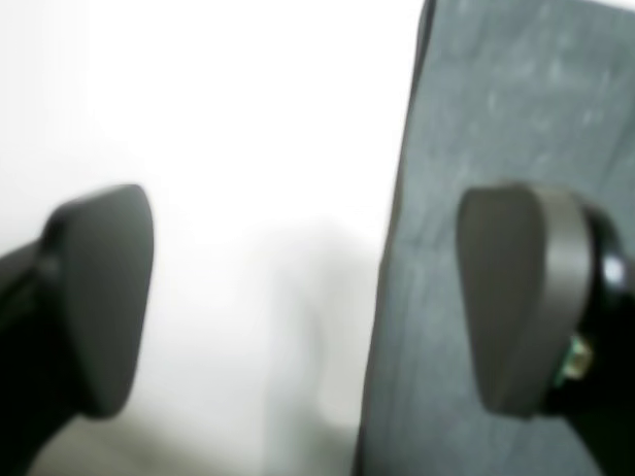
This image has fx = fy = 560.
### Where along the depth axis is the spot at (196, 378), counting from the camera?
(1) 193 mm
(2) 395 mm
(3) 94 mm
(1) 193 mm

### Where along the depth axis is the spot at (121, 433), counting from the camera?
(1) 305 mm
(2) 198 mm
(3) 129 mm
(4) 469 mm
(2) 198 mm

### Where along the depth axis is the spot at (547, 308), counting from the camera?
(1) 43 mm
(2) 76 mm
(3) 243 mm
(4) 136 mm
(2) 76 mm

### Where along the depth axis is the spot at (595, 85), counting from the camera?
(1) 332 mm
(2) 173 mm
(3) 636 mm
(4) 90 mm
(2) 173 mm

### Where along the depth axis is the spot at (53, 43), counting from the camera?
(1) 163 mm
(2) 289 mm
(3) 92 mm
(1) 163 mm

